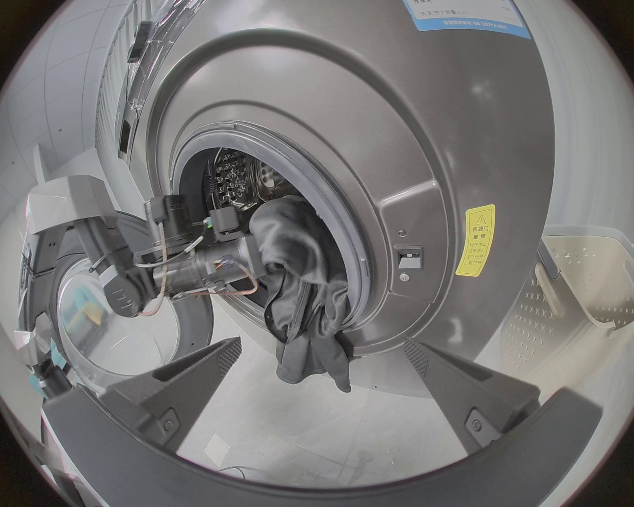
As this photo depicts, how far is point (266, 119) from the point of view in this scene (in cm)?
10.4

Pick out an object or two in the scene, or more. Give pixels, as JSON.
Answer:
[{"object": "basket wall", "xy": [588, 290]}]

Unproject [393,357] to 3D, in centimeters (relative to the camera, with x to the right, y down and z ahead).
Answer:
(11.3, 15.4, 22.4)

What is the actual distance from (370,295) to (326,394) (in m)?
0.46

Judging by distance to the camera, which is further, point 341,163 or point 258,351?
point 258,351

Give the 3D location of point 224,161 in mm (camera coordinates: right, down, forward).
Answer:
(-154, -152, 249)

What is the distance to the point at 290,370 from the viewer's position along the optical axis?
25.7 cm

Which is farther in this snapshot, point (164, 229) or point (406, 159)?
point (164, 229)

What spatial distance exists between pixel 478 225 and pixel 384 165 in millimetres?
69

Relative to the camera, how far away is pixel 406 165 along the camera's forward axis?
0.09 meters

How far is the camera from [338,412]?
377mm

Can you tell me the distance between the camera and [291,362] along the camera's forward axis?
0.26 metres

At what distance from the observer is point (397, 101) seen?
0.218ft

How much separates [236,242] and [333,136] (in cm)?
15.7

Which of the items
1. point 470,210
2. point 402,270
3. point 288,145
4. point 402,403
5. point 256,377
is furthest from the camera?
point 256,377

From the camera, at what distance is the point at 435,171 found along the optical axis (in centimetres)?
8.0

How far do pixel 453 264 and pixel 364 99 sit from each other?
0.396 feet

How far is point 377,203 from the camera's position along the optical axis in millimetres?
113
